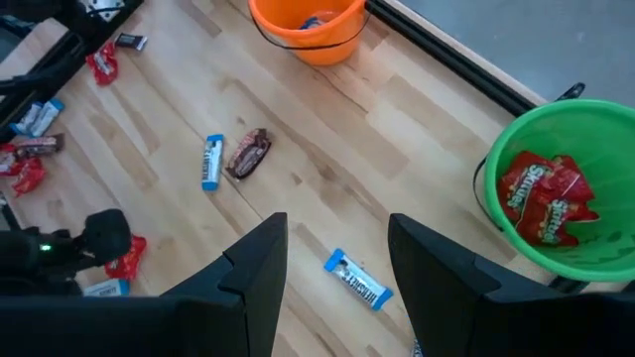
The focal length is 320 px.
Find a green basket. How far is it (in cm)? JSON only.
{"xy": [580, 128], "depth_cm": 33.1}
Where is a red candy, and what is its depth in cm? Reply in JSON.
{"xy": [122, 268], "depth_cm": 51.2}
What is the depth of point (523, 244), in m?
0.288
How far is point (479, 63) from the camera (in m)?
0.459
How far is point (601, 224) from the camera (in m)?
0.348
